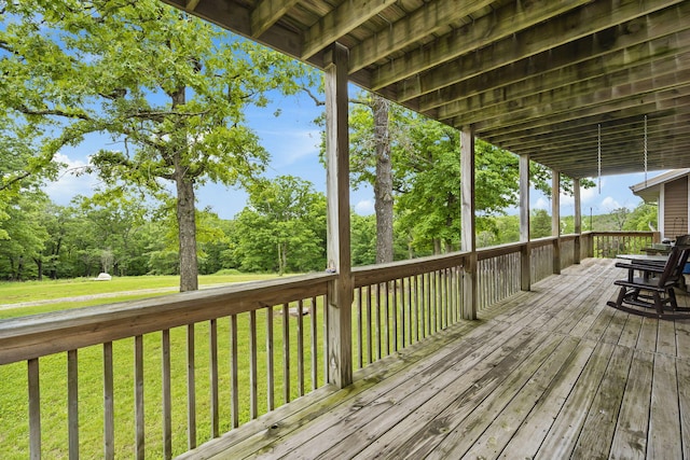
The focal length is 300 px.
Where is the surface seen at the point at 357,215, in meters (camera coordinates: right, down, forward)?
(0.76, -0.86, 18.67)

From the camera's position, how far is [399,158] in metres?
9.69

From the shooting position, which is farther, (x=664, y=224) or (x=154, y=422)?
(x=664, y=224)

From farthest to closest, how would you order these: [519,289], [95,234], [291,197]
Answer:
[291,197] → [95,234] → [519,289]

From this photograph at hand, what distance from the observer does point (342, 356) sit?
2408 mm

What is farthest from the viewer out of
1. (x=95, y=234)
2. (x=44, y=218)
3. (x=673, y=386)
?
(x=95, y=234)

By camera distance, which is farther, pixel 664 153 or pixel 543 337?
pixel 664 153

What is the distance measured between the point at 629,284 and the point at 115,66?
8.51 m

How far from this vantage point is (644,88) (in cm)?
294

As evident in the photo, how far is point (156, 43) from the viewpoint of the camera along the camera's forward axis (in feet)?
17.8

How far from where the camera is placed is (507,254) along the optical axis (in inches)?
200

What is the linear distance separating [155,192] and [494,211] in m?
9.59

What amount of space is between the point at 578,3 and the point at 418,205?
798 centimetres

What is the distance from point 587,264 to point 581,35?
8596mm

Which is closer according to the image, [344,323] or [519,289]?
[344,323]

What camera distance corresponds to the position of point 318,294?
2379 mm

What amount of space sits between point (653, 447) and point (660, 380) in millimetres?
1062

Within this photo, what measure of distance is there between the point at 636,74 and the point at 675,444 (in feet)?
9.70

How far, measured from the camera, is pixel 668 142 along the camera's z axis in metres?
5.01

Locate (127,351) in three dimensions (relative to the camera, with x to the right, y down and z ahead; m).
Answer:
(-3.79, 2.13, 5.29)

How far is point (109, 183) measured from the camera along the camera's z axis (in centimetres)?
629

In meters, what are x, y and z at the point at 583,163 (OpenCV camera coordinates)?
(5.22, -1.46, 6.62)

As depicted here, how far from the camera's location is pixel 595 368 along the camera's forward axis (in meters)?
2.59
